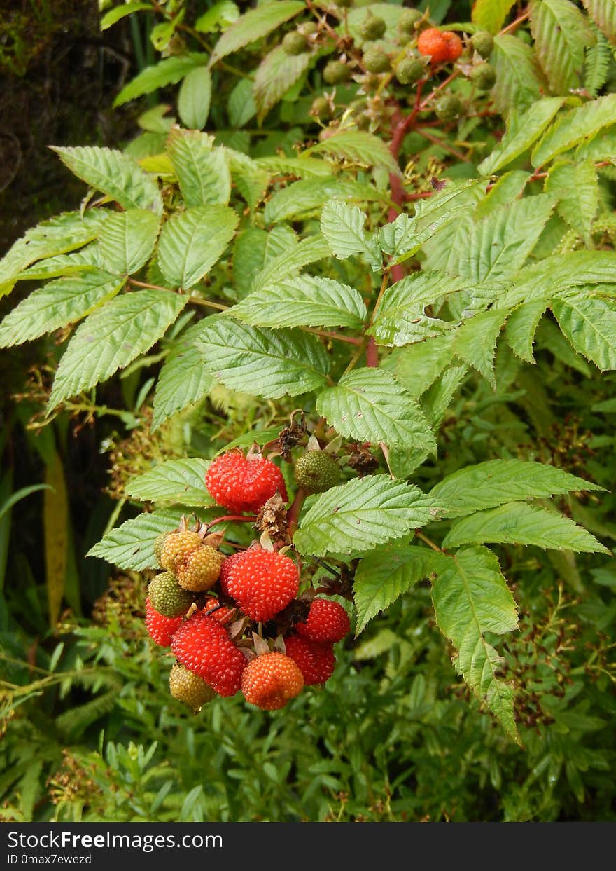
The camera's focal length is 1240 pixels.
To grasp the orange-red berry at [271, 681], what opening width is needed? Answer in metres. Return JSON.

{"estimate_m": 0.015}

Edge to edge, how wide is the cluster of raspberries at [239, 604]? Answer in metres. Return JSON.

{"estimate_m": 0.049}

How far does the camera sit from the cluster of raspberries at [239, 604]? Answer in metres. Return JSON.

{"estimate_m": 0.308}

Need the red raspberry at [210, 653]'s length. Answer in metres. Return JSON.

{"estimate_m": 0.022}

